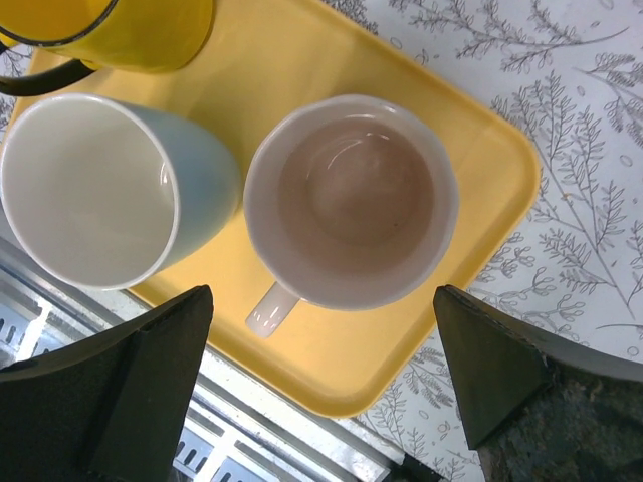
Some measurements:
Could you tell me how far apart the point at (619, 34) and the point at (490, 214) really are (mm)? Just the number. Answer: 114
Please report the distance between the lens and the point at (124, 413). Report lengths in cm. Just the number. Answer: 8.5
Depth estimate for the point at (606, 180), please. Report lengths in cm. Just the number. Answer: 22.4
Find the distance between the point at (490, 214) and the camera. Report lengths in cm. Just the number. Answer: 23.5
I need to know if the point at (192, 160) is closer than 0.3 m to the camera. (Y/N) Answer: Y.
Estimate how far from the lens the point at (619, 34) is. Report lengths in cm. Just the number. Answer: 20.8
